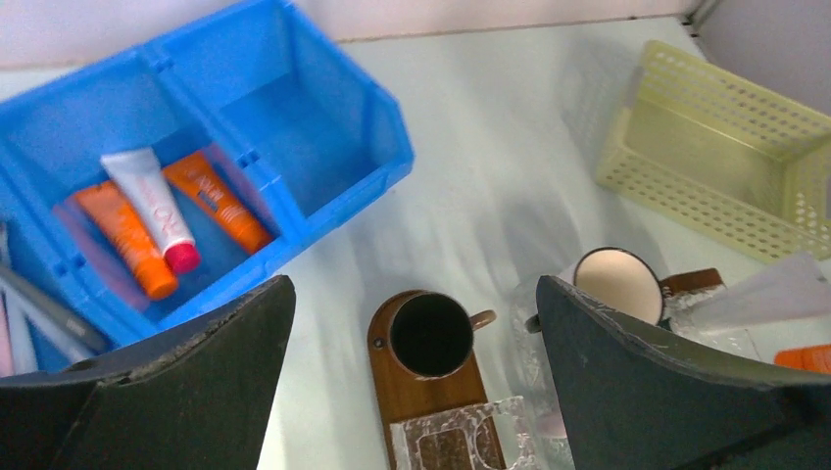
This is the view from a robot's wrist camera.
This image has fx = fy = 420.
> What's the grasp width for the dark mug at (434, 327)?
Around 6.8cm.
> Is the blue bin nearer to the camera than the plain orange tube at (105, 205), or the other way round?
The plain orange tube.
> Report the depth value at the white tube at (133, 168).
Around 45.1cm.
